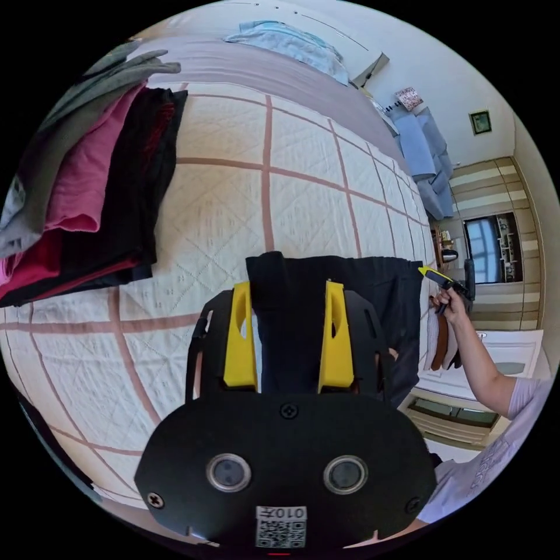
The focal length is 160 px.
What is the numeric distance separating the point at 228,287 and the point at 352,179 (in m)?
0.30

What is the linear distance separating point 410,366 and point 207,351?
18.89 inches

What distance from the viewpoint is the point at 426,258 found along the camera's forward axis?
18.53 inches

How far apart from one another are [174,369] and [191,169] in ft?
0.65

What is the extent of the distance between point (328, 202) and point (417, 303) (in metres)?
0.36

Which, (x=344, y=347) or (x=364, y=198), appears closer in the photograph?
(x=344, y=347)

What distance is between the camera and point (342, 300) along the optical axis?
0.10 metres

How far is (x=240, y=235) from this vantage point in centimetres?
15.6

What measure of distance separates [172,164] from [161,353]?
7.18 inches

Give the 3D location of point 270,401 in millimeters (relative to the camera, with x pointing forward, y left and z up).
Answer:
(49, 4, -40)

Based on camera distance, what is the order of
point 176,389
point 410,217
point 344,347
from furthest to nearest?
point 410,217 → point 176,389 → point 344,347

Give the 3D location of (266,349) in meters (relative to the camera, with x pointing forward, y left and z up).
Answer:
(0.156, 0.016, -0.063)

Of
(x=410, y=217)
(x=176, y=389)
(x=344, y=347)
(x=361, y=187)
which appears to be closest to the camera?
(x=344, y=347)

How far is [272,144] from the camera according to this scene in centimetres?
17.9

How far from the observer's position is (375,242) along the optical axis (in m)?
0.28

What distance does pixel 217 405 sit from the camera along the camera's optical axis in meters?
0.05

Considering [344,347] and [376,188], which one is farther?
[376,188]

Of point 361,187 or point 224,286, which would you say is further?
point 361,187

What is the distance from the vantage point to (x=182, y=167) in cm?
12.5

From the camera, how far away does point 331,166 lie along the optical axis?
0.23 m

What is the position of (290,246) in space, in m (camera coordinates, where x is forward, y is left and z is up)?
(0.185, -0.009, 0.046)

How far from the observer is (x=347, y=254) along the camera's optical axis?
0.23 metres
